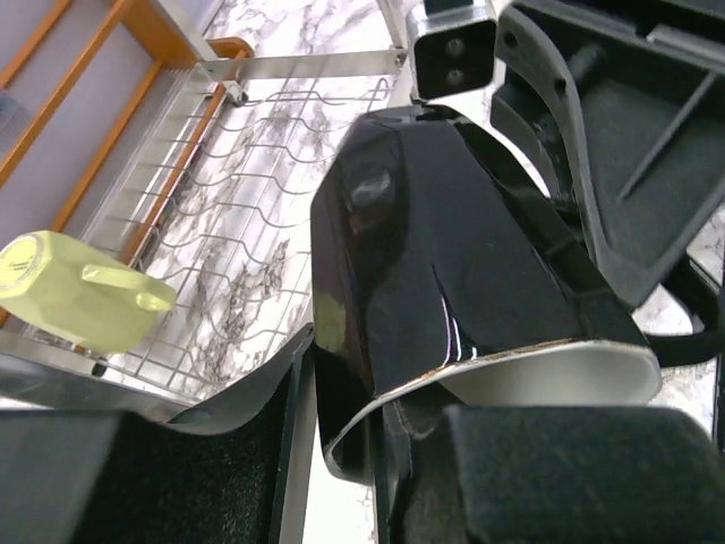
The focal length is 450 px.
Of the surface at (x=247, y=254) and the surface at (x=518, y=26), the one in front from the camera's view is the surface at (x=518, y=26).
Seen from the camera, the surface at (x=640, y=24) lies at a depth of 150 mm.
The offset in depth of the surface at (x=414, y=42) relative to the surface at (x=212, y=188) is -337 mm.
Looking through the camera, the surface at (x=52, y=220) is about 594 mm away.
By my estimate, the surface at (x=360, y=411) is 90 mm from the camera.
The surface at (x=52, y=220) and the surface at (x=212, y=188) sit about 241 mm from each other.
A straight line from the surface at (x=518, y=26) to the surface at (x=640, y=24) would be 41 mm long.
